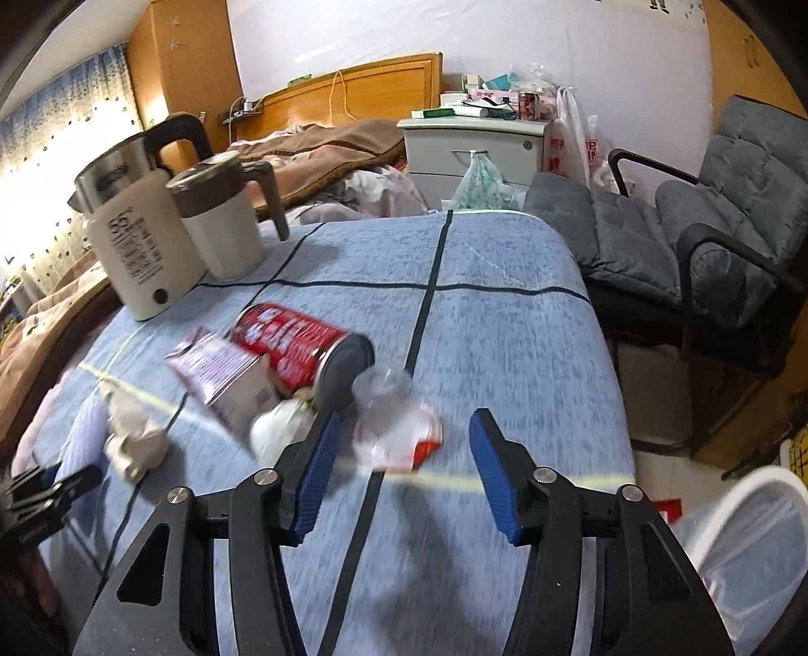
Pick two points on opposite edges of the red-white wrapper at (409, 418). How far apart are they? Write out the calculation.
Real size ≈ 4.6 cm
Endpoints: (356, 418), (439, 418)
Size in pixels = 439 - 356 = 83 px
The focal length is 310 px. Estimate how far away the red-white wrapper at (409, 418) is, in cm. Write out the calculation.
Distance from the camera = focal length × real size / size in pixels = 310 × 4.6 / 83 = 17.2 cm
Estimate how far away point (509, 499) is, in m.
0.07
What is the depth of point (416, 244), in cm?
30.0
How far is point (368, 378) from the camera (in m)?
0.14
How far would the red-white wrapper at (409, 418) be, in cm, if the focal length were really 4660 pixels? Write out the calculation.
Distance from the camera = focal length × real size / size in pixels = 4660 × 4.6 / 83 = 258.3 cm
